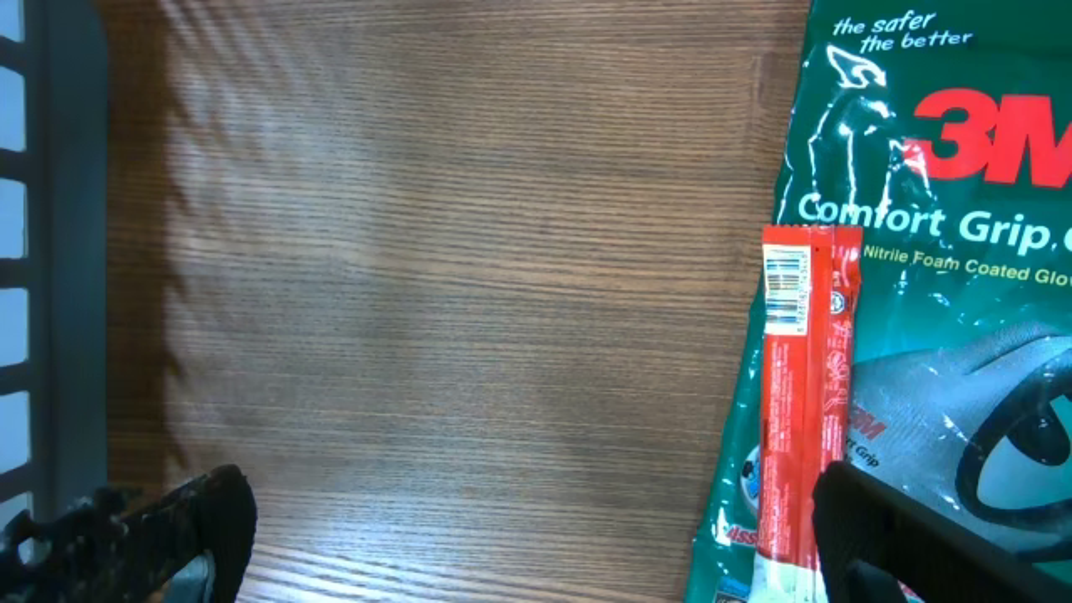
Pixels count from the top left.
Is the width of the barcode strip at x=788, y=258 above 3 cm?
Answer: No.
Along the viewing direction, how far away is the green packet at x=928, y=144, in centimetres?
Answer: Approximately 18.1 cm.
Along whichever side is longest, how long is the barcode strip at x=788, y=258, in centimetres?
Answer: Approximately 3.1 cm.
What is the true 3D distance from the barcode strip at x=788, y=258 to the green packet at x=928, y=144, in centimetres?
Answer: Approximately 5.8 cm.
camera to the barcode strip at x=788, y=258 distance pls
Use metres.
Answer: Approximately 0.193 m.
